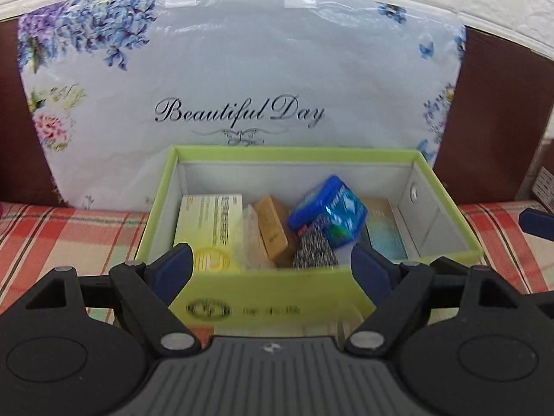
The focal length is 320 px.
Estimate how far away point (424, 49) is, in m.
0.290
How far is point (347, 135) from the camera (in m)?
0.340
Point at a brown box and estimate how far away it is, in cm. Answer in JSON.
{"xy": [272, 213], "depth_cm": 33.2}
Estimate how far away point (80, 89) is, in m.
0.283
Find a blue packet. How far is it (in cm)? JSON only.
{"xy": [332, 207], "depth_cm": 29.8}
